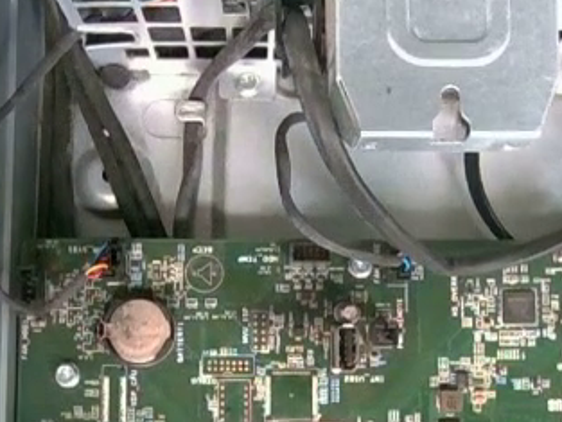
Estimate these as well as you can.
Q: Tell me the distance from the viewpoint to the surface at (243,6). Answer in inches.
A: 8.4 inches.
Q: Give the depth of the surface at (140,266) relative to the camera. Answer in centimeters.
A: 23.0 centimeters.
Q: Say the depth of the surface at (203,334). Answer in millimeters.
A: 227 millimeters.
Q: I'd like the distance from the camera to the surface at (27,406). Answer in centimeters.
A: 22.0 centimeters.
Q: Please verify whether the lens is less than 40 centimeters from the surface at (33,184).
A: Yes.
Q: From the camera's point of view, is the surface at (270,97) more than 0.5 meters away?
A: No.
